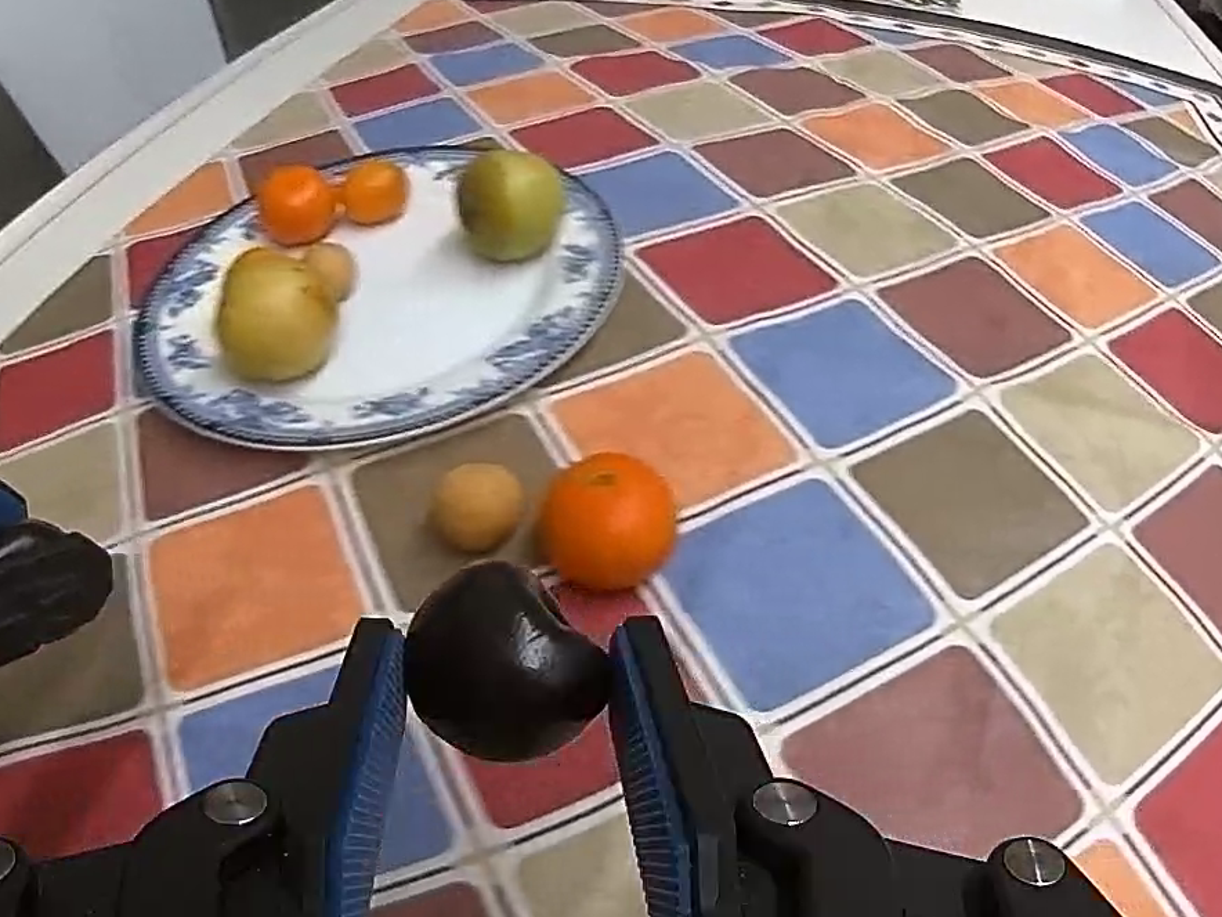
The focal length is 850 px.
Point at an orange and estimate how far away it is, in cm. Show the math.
Position in the image: (604, 513)
Edges: (558, 474), (653, 568)
Apparent span = √((653 - 558)² + (568 - 474)²) = 134 px
Actual span ≈ 3.8 cm
Depth = focal length × actual span / apparent span = 850 × 3.8 / 134 = 24.1 cm
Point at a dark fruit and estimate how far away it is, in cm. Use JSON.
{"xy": [505, 682], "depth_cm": 10.4}
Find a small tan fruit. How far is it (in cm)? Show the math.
Position in the image: (474, 501)
Edges: (443, 539), (509, 472)
Apparent span = √((509 - 443)² + (539 - 472)²) = 94 px
Actual span ≈ 2.8 cm
Depth = focal length × actual span / apparent span = 850 × 2.8 / 94 = 25.3 cm
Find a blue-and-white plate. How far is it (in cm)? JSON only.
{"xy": [443, 332], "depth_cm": 34.2}
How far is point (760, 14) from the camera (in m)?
0.60
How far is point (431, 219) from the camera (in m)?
0.41
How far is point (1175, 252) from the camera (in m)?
0.34
